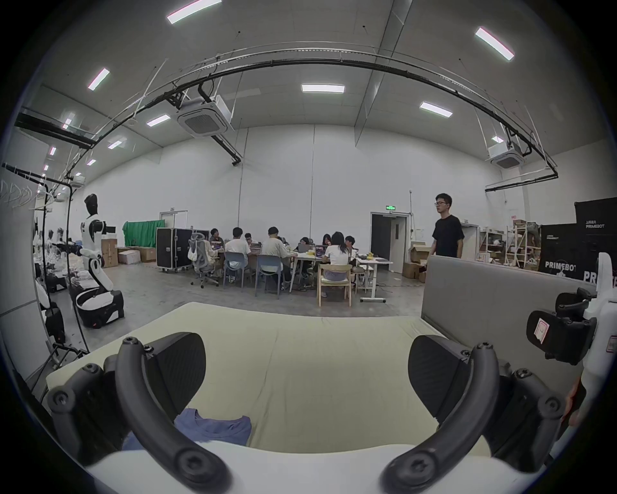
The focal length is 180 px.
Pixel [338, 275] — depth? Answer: 2950 millimeters.
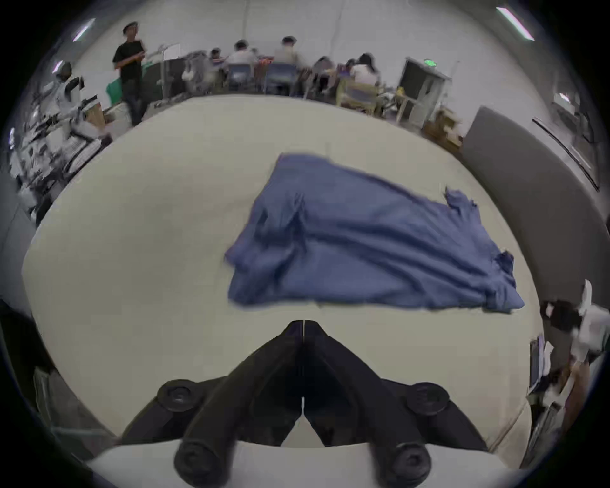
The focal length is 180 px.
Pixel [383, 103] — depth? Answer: 2533 millimeters.
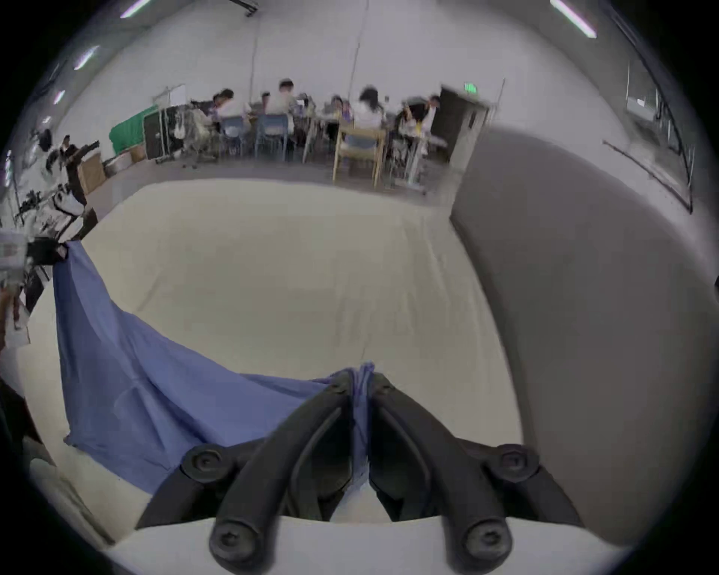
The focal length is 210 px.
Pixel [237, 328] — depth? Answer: 434 millimeters.
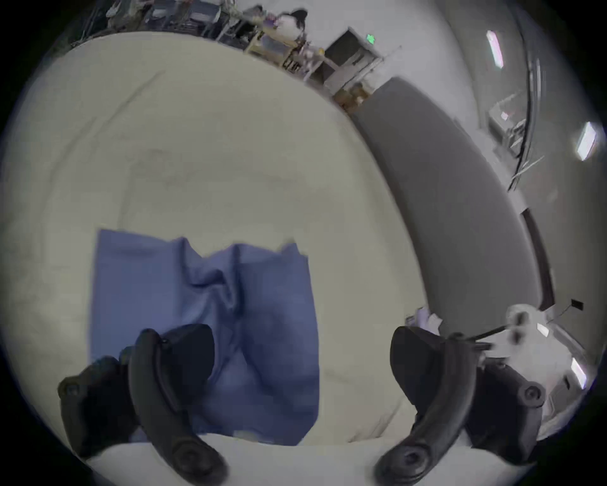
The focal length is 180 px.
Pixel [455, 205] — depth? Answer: 549 millimeters.
